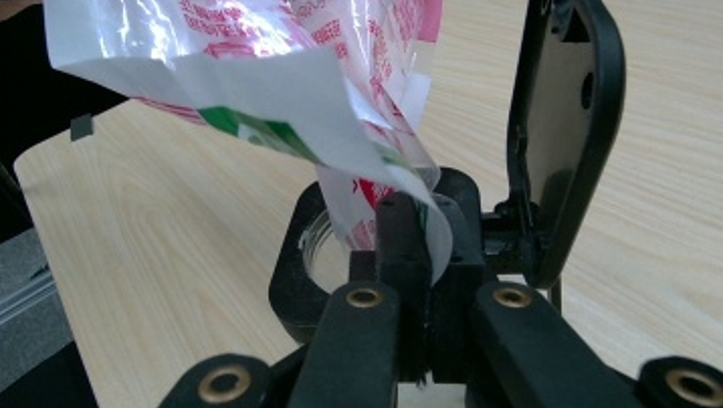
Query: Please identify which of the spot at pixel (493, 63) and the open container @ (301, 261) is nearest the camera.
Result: open container @ (301, 261)
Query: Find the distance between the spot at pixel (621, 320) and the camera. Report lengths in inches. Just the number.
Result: 8.0
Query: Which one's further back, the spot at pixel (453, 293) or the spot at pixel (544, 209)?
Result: spot at pixel (544, 209)
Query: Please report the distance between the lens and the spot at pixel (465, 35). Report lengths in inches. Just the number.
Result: 17.3
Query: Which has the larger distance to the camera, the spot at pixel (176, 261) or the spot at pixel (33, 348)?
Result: spot at pixel (33, 348)
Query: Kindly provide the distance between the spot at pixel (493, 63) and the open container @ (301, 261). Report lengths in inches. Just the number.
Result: 12.1
